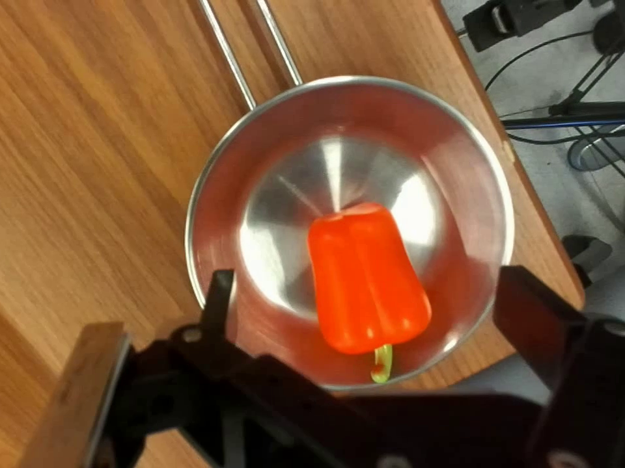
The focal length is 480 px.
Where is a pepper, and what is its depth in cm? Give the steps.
Pixel: (368, 286)
Endpoints: (331, 214), (388, 348)
Size in pixels = √((388 − 331)² + (348 − 214)²) = 146 px
True size ≈ 5.9 cm
Distance from the camera = focal length × true size / size in pixels = 480 × 5.9 / 146 = 19.4 cm
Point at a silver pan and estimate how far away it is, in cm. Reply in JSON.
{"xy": [290, 195], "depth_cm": 22.1}
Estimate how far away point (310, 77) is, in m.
0.21
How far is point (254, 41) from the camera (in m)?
0.20
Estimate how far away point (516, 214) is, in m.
0.22
